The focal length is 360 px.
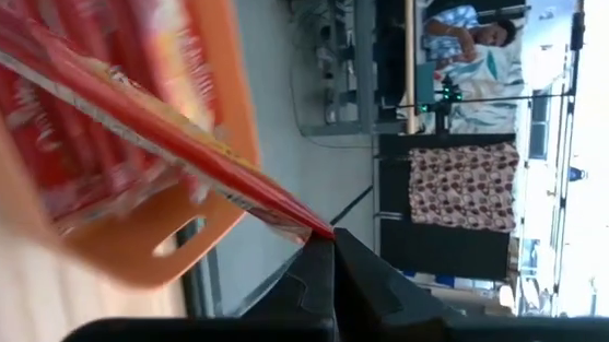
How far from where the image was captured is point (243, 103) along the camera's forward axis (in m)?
0.32

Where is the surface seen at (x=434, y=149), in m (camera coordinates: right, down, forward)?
(1.573, -0.262, 4.317)

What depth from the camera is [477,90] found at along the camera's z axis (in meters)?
3.00

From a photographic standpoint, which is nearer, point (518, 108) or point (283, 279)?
point (283, 279)

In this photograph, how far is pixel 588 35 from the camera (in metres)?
2.97

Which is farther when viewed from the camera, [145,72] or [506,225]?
[506,225]

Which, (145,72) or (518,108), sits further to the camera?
(518,108)

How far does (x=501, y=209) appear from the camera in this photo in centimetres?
423.8

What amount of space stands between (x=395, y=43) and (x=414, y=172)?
2402 mm

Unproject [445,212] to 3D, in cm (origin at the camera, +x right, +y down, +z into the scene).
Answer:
(181.0, 53.7, 455.6)

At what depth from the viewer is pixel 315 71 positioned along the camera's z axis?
2.88 m

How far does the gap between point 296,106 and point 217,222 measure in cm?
238.2

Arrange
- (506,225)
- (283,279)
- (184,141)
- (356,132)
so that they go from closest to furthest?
(283,279), (184,141), (356,132), (506,225)

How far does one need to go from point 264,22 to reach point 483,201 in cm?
344.9

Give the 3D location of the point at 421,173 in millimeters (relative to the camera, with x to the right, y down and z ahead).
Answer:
(1469, 31, 4477)

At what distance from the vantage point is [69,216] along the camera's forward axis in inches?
9.36

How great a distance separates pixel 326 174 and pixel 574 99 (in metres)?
2.25

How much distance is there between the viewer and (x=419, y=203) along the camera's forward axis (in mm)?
4622

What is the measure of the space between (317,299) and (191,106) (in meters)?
0.26

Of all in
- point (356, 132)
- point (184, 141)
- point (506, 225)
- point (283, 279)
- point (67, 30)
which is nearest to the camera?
point (283, 279)

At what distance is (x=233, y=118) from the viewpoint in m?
0.32

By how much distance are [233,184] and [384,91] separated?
8.411ft

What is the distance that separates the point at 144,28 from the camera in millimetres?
247
